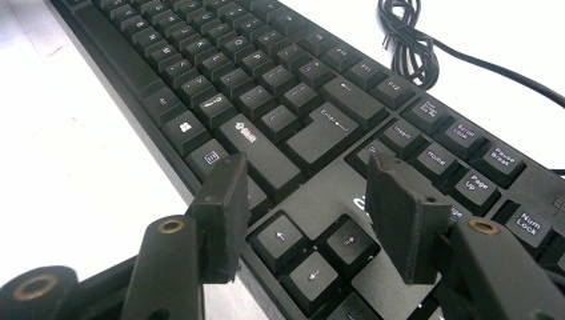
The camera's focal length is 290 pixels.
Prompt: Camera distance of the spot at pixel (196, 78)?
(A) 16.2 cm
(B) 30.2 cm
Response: A

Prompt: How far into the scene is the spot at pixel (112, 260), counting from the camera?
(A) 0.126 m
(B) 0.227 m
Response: A

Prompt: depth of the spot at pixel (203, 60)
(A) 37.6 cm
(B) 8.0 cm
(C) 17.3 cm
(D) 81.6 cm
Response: C

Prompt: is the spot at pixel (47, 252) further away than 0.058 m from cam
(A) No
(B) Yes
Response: B

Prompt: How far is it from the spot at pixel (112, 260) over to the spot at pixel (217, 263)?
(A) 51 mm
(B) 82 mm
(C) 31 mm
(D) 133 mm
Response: B

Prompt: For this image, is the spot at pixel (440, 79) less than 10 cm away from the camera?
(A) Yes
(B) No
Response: B

